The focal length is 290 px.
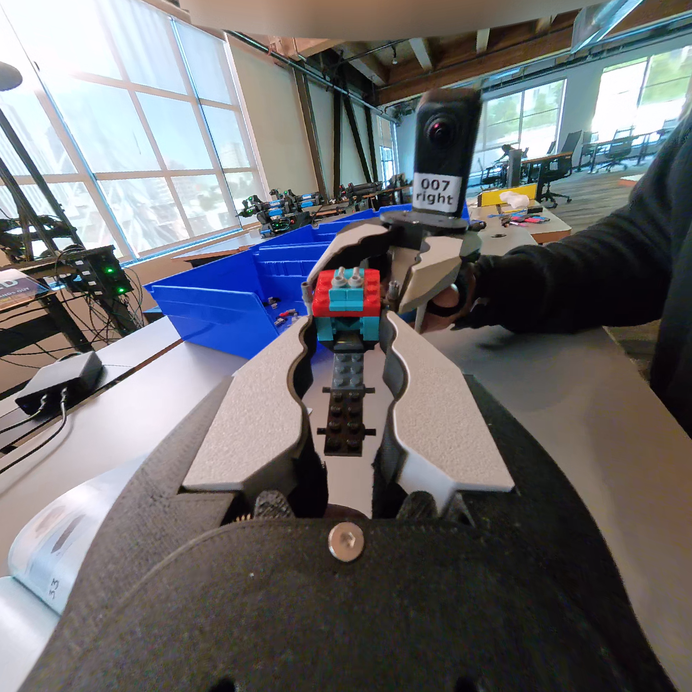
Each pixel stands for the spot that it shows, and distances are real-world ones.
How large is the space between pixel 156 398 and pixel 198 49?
181.70 inches

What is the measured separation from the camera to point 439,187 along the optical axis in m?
0.238

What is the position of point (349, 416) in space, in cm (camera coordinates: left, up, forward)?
(-0.1, -3.1, 12.8)

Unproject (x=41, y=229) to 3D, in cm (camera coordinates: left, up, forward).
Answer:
(122.9, 47.0, 117.4)

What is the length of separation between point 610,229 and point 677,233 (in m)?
0.066

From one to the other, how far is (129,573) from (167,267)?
11.036 feet

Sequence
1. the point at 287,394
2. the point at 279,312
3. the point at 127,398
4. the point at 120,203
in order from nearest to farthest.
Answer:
the point at 287,394 → the point at 127,398 → the point at 279,312 → the point at 120,203

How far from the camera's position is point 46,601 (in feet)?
0.536

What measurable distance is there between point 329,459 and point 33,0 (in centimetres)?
371.3

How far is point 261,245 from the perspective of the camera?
0.569m

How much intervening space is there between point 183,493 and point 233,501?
0.011m

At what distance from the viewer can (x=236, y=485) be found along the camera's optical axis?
0.063m

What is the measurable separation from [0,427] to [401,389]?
522 mm

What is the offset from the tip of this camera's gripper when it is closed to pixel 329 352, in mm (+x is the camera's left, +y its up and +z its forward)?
(21, -25, 216)

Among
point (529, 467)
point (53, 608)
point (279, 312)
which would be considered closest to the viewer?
point (529, 467)

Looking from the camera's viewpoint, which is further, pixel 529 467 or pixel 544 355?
pixel 544 355

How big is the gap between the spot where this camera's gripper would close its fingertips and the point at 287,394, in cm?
7.5

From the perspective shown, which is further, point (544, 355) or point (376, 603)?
point (544, 355)

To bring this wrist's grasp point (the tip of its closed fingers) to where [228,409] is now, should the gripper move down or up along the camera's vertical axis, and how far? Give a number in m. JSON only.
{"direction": "down", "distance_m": 0.034}

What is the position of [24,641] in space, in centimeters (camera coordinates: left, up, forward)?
(16.4, -15.0, 14.8)

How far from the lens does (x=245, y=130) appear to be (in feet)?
12.998

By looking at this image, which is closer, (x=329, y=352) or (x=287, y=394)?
(x=287, y=394)

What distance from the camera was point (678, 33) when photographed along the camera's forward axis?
4.841m

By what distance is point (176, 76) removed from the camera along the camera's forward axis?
3.004 metres

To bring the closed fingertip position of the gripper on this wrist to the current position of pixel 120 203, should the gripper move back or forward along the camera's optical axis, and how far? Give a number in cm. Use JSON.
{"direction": "forward", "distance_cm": 240.8}

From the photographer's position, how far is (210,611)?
0.140 ft

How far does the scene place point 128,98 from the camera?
2.601 metres
